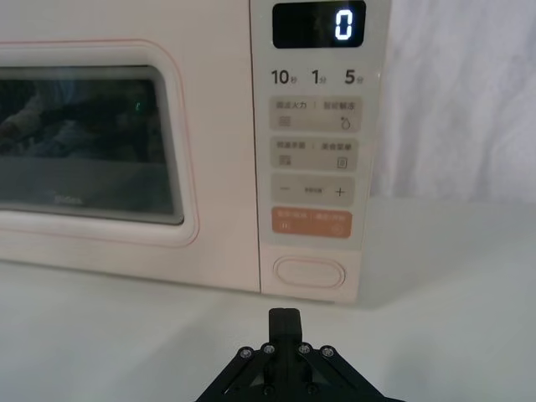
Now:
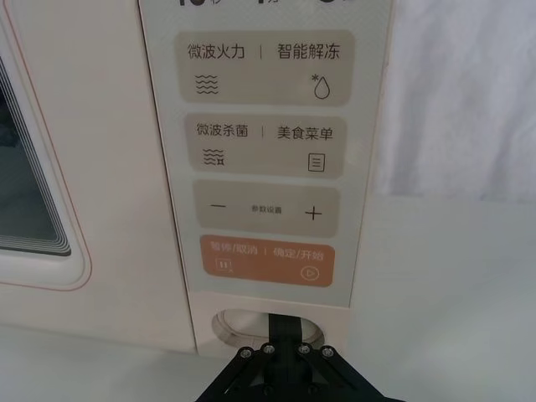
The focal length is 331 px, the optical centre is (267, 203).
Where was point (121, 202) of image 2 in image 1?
[225, 187]
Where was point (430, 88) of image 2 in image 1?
[423, 111]
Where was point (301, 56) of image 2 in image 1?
[335, 108]
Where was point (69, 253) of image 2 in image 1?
[181, 222]
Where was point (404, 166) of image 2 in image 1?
[403, 174]
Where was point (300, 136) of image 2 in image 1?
[333, 148]
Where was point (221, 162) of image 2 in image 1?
[289, 163]
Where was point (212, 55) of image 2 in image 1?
[289, 107]
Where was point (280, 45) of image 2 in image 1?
[325, 102]
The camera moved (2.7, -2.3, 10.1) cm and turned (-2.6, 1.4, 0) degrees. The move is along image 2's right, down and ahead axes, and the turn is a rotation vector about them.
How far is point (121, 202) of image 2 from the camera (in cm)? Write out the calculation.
In image 1: (225, 187)
Lens distortion: small
Corrected for the turn = (225, 187) rotated by (2.6, -1.4, 0) degrees = (217, 172)
Shift in x = 217 - 121 = 96 px
Pixels from centre = 217 - 267 = -50 px
Depth = (focal length * move right - pixels from centre * move ahead) / shift = (331 * 2.7 - (-50) * 10.1) / 96 = (893.7 - (-505)) / 96 = 1398.7 / 96 = 14.6 cm
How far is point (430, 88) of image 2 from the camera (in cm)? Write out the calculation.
In image 1: (423, 111)
Lens distortion: small
Corrected for the turn = (423, 111) rotated by (2.6, -1.4, 0) degrees = (415, 96)
Shift in x = 415 - 430 = -15 px
Pixels from centre = 415 - 267 = 148 px
Depth = (focal length * move right - pixels from centre * move ahead) / shift = (331 * 2.7 - 148 * 10.1) / (-15) = (893.7 - 1494.8) / (-15) = -601.1 / (-15) = 40.1 cm
